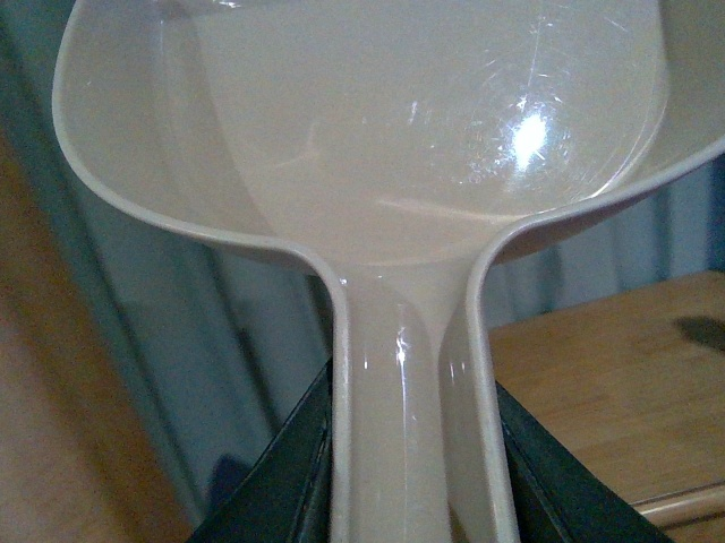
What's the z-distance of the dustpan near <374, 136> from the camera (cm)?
17.3 centimeters
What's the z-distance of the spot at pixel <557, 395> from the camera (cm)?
55.7 centimeters
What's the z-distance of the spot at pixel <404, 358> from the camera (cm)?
9.1 centimeters
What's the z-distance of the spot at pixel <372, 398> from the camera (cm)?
8.5 centimeters
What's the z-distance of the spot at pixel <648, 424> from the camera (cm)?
47.1 centimeters
